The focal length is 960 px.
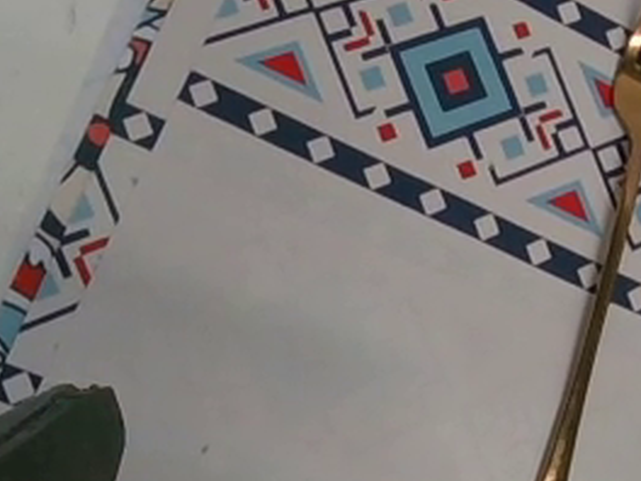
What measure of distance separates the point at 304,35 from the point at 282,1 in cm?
1.2

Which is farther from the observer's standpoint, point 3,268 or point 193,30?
point 193,30

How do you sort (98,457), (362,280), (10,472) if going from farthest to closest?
1. (362,280)
2. (98,457)
3. (10,472)

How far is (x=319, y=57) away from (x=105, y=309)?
0.316ft

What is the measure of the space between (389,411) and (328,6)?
4.80 inches

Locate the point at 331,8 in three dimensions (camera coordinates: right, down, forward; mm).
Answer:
(4, -69, 290)

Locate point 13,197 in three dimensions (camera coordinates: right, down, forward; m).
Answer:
(-0.082, -0.011, 0.261)

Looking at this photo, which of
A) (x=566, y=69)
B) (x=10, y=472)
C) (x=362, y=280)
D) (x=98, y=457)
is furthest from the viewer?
(x=566, y=69)

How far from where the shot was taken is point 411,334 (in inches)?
10.90

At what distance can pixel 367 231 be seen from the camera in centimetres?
27.9

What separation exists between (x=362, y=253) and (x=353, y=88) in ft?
0.163

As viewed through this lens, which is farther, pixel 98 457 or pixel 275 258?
pixel 275 258

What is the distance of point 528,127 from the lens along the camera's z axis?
29.6cm

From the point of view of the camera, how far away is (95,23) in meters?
0.274

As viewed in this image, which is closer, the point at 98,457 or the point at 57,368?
the point at 98,457

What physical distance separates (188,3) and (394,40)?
0.062 meters

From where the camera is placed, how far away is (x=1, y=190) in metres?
0.261

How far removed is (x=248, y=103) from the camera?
0.915 feet

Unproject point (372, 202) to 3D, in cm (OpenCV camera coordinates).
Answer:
(1.6, -1.1, 28.1)

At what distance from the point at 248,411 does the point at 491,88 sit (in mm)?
124

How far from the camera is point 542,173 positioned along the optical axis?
295 millimetres

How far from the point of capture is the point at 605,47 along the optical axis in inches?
12.11

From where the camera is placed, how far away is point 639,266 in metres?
0.296
